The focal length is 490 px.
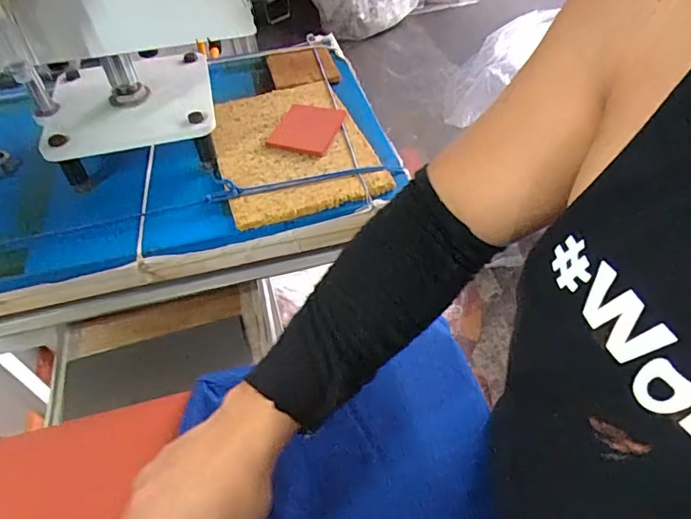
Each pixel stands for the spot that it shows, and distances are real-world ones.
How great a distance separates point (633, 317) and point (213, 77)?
2.374ft

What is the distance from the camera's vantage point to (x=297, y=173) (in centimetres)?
57.6

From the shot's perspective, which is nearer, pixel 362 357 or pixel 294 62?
pixel 362 357

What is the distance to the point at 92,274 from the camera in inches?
20.63

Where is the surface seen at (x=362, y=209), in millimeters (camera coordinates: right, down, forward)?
(19, -57, 552)

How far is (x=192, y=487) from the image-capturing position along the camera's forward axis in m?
0.316

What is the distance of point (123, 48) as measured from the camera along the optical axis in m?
0.486

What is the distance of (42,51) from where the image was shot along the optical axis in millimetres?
453

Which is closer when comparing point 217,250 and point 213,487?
point 213,487

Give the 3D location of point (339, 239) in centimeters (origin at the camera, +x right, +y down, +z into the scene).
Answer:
(-0.7, -2.5, 58.2)

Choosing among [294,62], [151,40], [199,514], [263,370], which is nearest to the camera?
[199,514]

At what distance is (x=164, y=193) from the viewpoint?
0.573 metres

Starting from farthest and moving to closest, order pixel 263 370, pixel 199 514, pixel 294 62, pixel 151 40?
pixel 294 62
pixel 151 40
pixel 263 370
pixel 199 514

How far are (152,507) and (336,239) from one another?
34.1cm

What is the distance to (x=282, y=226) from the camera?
542 millimetres

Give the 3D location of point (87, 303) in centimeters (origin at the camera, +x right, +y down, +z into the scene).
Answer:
(-29.5, 5.0, 56.6)

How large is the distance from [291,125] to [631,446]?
1.746 ft

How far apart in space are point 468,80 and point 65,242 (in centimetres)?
149.4

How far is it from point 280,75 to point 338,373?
0.531m

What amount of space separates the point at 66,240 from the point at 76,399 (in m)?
0.180

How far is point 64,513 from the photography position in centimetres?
43.4

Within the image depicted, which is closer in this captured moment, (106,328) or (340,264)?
(340,264)

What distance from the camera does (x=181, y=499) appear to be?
0.314 m
